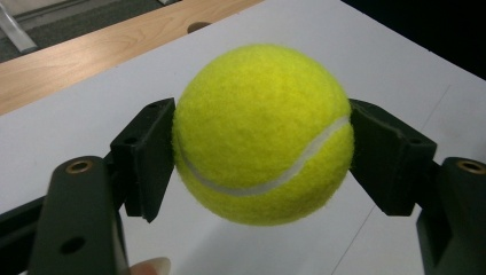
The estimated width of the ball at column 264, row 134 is 5.5 cm.
